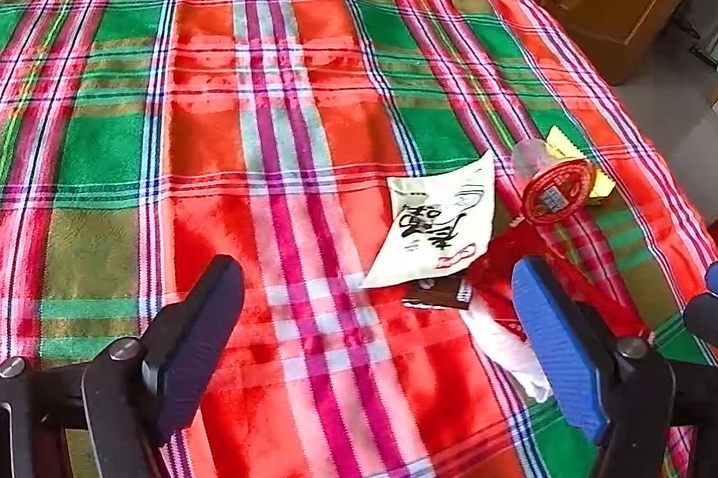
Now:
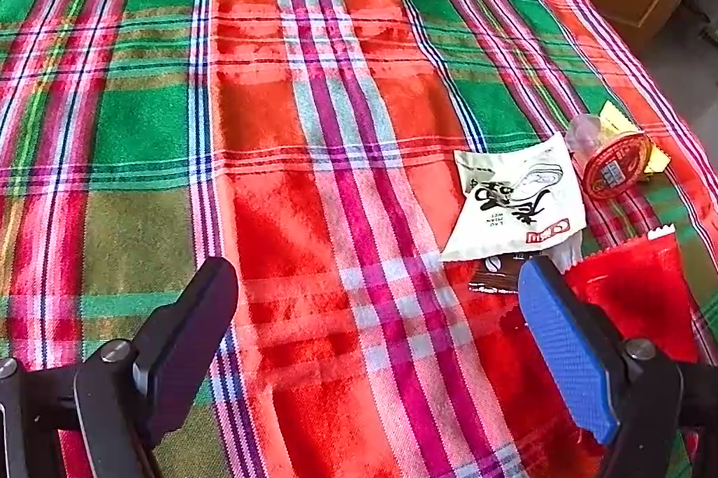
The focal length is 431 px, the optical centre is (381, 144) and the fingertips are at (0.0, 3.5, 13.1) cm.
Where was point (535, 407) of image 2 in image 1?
[454, 424]
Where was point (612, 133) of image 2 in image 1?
[555, 158]
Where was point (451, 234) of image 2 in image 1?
[376, 257]
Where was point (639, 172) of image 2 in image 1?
[583, 197]
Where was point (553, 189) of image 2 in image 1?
[469, 212]
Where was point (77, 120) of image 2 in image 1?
[46, 144]
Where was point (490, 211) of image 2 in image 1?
[409, 237]
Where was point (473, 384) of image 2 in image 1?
[389, 399]
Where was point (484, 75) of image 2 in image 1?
[431, 102]
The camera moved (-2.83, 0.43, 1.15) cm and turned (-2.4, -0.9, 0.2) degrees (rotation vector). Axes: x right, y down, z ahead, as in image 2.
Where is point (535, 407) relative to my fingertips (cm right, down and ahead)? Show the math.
Match in image 1: (454, 424)
Lens distortion: too large to triangulate
Depth ≈ 13.5 cm
Right of the camera ≈ 5.9 cm
Down from the camera ≈ 10.1 cm
From the fingertips = (right, down, depth) − fingertips = (5.9, 10.1, 13.5) − (0.0, 3.5, 13.1) = (5.9, 6.6, 0.4) cm
Between the fingers? no
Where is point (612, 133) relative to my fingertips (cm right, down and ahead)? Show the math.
Match in image 1: (555, 158)
Lens distortion: too large to triangulate
Depth ≈ 22.7 cm
Right of the camera ≈ 13.6 cm
Down from the camera ≈ -0.6 cm
From the fingertips = (right, down, depth) − fingertips = (13.6, -0.6, 22.7) − (0.0, 3.5, 13.1) = (13.6, -4.1, 9.6) cm
Between the fingers? no
